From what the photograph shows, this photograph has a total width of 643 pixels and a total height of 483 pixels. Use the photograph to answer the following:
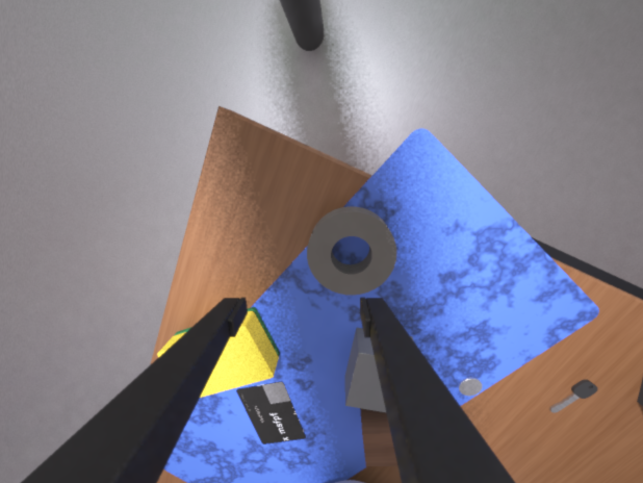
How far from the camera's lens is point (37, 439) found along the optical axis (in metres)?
1.51

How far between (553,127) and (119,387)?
211.0 cm

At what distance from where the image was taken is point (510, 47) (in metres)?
0.79

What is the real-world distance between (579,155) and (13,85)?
74.13 inches

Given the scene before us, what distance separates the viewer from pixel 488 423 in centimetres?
28.2

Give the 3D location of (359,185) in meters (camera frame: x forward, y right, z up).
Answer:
(0.210, 0.030, 0.043)

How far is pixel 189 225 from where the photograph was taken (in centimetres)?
23.0

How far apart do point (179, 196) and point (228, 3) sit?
0.62 meters

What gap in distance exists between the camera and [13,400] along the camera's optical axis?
141.6 centimetres

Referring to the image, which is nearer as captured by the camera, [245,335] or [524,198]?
[245,335]

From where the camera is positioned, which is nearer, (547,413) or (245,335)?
(245,335)

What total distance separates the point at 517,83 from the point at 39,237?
1817 mm

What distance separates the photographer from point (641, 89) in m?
0.80

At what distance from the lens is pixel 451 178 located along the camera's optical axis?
0.668ft

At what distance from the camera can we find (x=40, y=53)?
871mm

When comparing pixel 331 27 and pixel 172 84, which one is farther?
pixel 172 84

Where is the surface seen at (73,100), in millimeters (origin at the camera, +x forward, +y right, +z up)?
(911, -836, 474)

